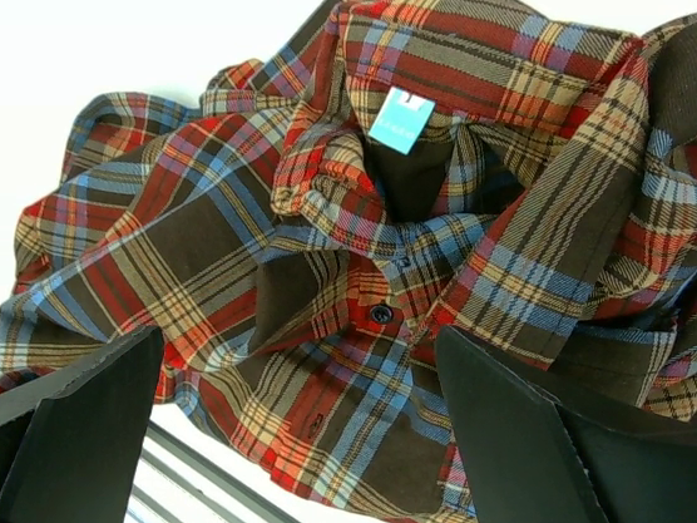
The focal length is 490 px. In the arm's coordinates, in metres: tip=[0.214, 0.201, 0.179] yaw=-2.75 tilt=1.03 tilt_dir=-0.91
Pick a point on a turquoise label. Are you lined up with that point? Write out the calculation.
Turquoise label: pixel (401, 122)
Where the gripper would land if lowered vertically: (397, 328)
Gap right in the picture: about 0.021 m
Gap up in the picture: about 0.090 m
Picture right, in the arm's axes = (cos(yaw), sin(yaw)) = (cos(-2.75), sin(-2.75)) = (-0.924, -0.382)
Picture up, in the arm's axes = (-sin(yaw), cos(yaw)) = (0.382, -0.924)
Move = gap right * picture right + gap up * picture up = 0.021 * (-0.924, -0.382) + 0.090 * (0.382, -0.924) = (0.015, -0.091) m
Target = tip + move = (0.214, 0.201) + (0.015, -0.091) = (0.229, 0.110) m
Length of the move = sqrt(0.015^2 + (-0.091)^2) = 0.092 m
Lined up (within 0.02 m)? 0.092 >= 0.02, so no
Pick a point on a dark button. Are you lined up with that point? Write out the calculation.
Dark button: pixel (379, 314)
Where the gripper would land if lowered vertically: (397, 328)
Gap right in the picture: about -0.010 m
Gap up in the picture: about 0.008 m
Picture right, in the arm's axes = (cos(yaw), sin(yaw)) = (cos(-2.75), sin(-2.75)) = (-0.924, -0.382)
Picture up, in the arm's axes = (-sin(yaw), cos(yaw)) = (0.382, -0.924)
Move = gap right * picture right + gap up * picture up = -0.010 * (-0.924, -0.382) + 0.008 * (0.382, -0.924) = (0.012, -0.004) m
Target = tip + move = (0.214, 0.201) + (0.012, -0.004) = (0.226, 0.197) m
Length of the move = sqrt(0.012^2 + (-0.004)^2) = 0.013 m
Lined up (within 0.02 m)? 0.013 < 0.02, so yes
